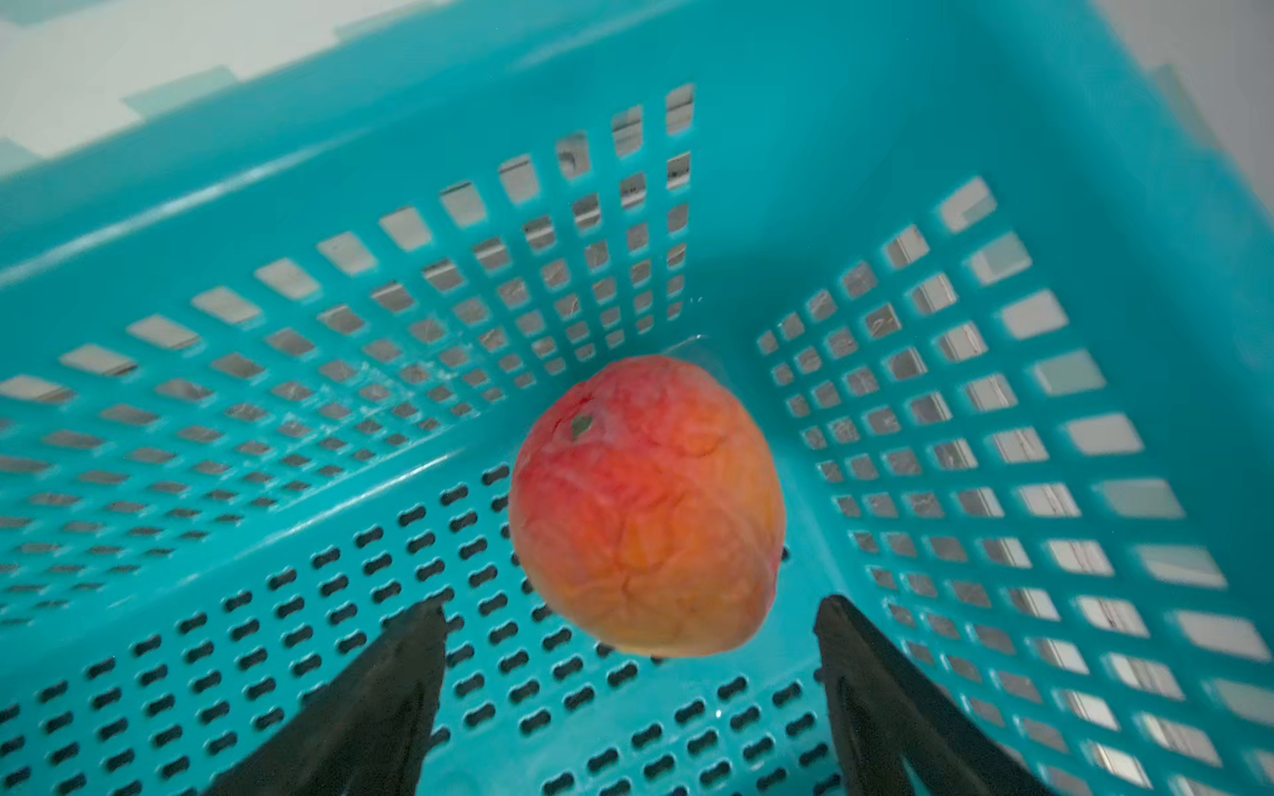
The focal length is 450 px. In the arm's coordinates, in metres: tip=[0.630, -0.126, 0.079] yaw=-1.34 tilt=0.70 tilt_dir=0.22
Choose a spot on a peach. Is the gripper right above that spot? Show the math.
Peach: pixel (647, 518)
Where the gripper would land: (630, 639)
Gap right in the picture: about 0.003 m
Gap up in the picture: about 0.024 m
Picture right, in the arm's axes = (cos(yaw), sin(yaw)) = (cos(-1.34), sin(-1.34)) = (0.229, -0.973)
Picture up, in the arm's axes = (-sin(yaw), cos(yaw)) = (0.973, 0.229)
Move = gap right * picture right + gap up * picture up = 0.003 * (0.229, -0.973) + 0.024 * (0.973, 0.229) = (0.024, 0.003) m
Goal = tip + move = (0.630, -0.126) + (0.024, 0.003) = (0.654, -0.123) m
Distance to move = sqrt(0.024^2 + 0.003^2) = 0.024 m
Lined up (within 0.02 m)? 0.024 >= 0.02, so no
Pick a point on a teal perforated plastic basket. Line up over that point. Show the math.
Teal perforated plastic basket: pixel (896, 205)
Where the gripper would land: (630, 639)
Gap right in the picture: about 0.056 m
Gap up in the picture: about 0.084 m
Picture right, in the arm's axes = (cos(yaw), sin(yaw)) = (cos(-1.34), sin(-1.34)) = (0.229, -0.973)
Picture up, in the arm's axes = (-sin(yaw), cos(yaw)) = (0.973, 0.229)
Move = gap right * picture right + gap up * picture up = 0.056 * (0.229, -0.973) + 0.084 * (0.973, 0.229) = (0.095, -0.035) m
Goal = tip + move = (0.630, -0.126) + (0.095, -0.035) = (0.725, -0.161) m
Distance to move = sqrt(0.095^2 + (-0.035)^2) = 0.101 m
Lined up already (within 0.02 m)? 0.101 >= 0.02, so no
